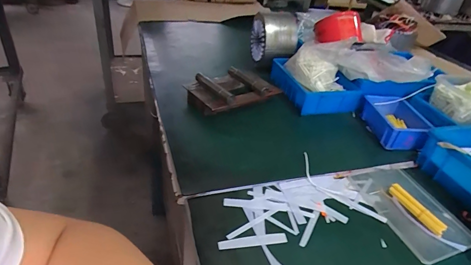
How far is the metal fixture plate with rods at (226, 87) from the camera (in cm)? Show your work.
Edges: (188, 103), (265, 80)
Physical size ~ 19.2 cm
Size in the image = sqrt((265 - 188)**2 + (103 - 80)**2) = 80 px
Focal length ~ 310 px
Depth = focal length * physical size / size in the image = 310 * 19.2 / 80 = 74.4 cm
